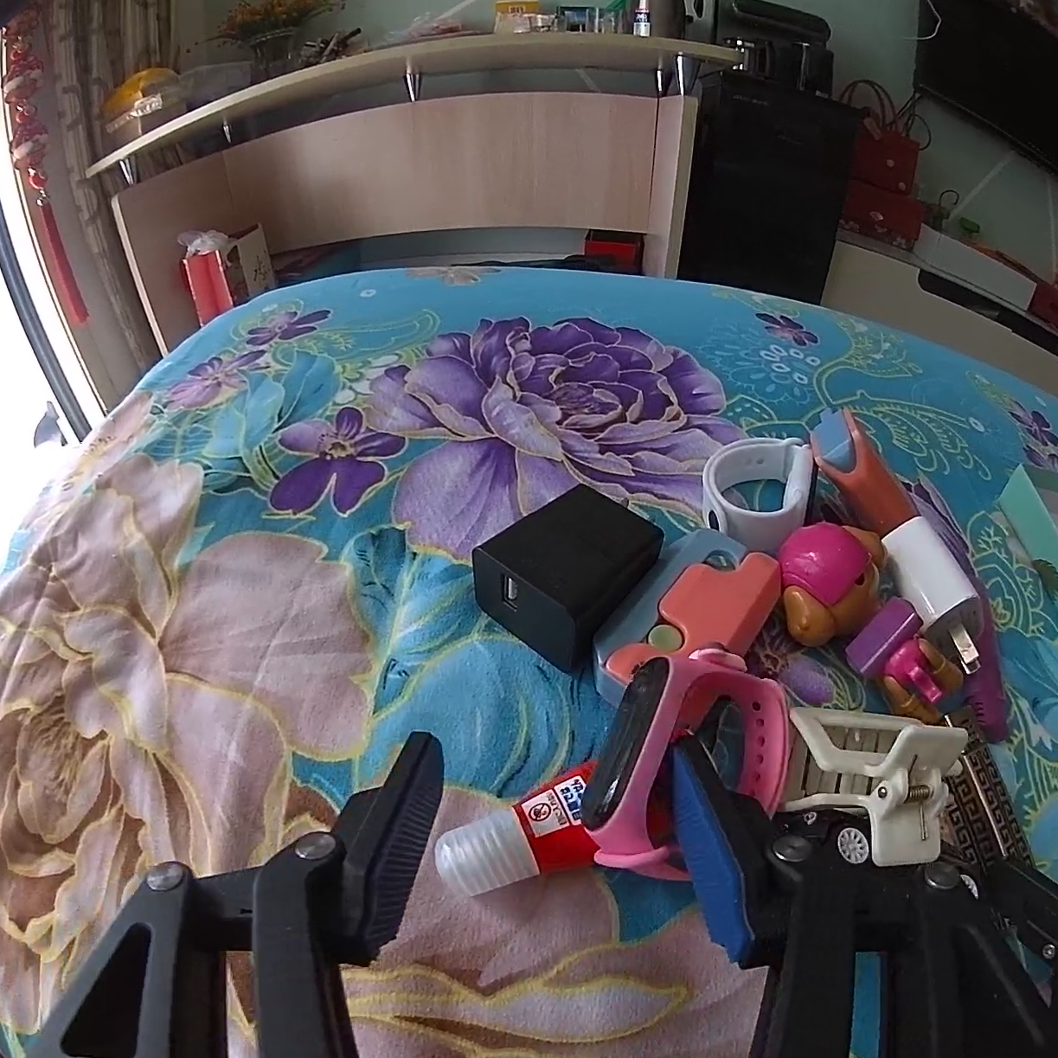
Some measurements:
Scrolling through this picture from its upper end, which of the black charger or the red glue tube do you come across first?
the black charger
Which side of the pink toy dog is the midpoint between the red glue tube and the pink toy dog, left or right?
left
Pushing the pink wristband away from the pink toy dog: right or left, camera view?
left
